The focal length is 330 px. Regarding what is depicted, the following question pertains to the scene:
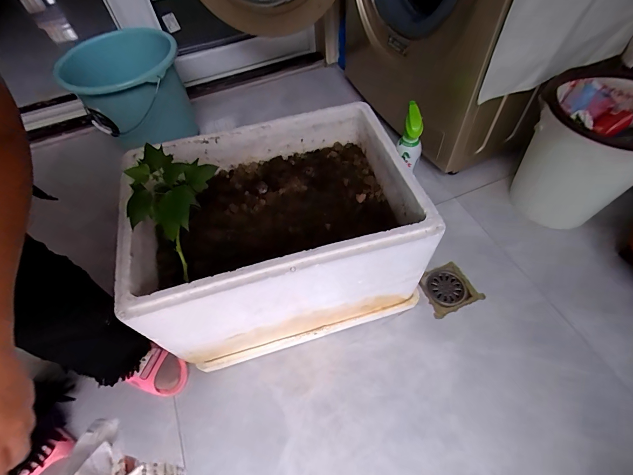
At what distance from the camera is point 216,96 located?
1309mm

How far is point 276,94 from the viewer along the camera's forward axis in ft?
4.57

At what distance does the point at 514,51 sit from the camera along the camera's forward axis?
641 mm

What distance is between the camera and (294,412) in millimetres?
627

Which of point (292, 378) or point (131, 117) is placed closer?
point (292, 378)

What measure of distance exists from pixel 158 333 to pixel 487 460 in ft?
1.95

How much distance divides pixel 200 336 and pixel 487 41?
0.75 m

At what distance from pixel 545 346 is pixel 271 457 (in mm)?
585

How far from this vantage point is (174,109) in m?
1.02

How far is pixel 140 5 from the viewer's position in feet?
3.31

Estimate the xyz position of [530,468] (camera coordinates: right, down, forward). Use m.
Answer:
(0.370, 0.400, 0.556)

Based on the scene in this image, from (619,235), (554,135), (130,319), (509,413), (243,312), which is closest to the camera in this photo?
(130,319)

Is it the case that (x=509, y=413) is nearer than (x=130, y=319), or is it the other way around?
(x=130, y=319)

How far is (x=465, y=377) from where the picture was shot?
0.64 m

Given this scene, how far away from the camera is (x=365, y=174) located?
67.6 cm

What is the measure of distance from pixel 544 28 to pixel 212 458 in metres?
1.00

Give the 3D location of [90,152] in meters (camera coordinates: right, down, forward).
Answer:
(-0.829, -0.312, 1.210)

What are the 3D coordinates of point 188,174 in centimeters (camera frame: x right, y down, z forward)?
(-20.1, -9.9, 51.5)

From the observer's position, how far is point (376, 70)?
1066mm

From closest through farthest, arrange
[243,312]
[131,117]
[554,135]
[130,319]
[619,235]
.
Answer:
[130,319] → [243,312] → [554,135] → [619,235] → [131,117]

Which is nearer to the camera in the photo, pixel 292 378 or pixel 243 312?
pixel 243 312

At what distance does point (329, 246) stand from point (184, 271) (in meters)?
0.24

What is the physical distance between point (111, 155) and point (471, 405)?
1.38 metres
